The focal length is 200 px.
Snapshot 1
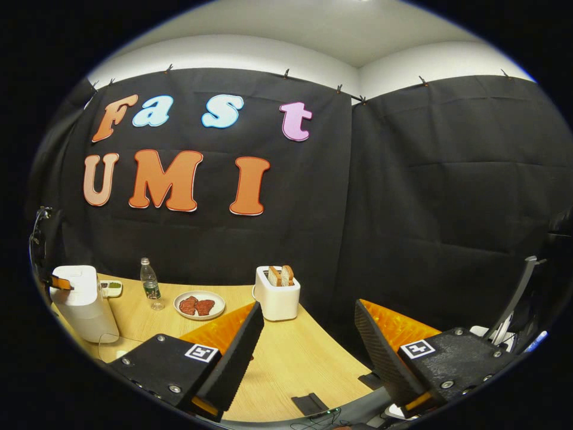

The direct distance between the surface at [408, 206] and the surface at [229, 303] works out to 0.862 meters.
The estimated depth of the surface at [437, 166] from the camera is 0.588 meters.
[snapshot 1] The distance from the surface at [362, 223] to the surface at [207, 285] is 0.853 meters.
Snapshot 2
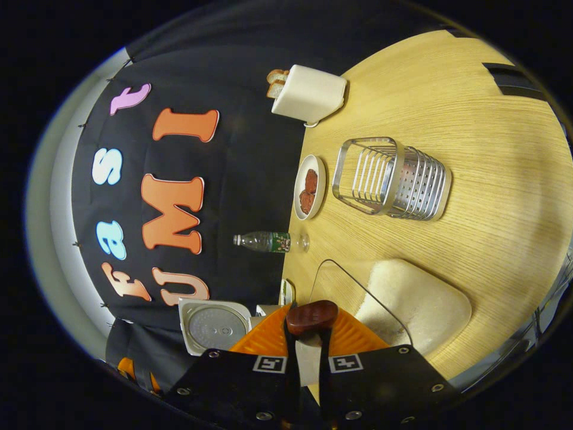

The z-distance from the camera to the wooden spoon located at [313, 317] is 0.094 meters.
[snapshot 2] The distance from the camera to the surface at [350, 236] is 0.344 meters.
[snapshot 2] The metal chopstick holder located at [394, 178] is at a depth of 0.112 meters.
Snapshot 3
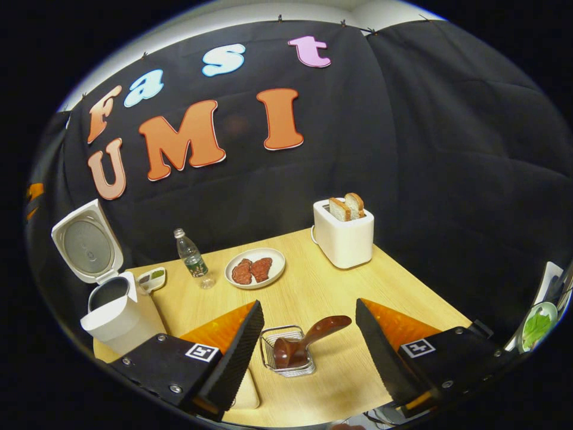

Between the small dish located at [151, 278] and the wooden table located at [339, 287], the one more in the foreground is the wooden table.
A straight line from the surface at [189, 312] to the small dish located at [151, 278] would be 0.318 meters long.
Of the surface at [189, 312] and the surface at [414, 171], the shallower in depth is the surface at [189, 312].
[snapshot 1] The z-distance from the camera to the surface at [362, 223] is 0.892 meters.
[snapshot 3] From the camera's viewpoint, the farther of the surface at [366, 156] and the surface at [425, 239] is the surface at [366, 156].
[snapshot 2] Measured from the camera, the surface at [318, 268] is 0.477 meters away.
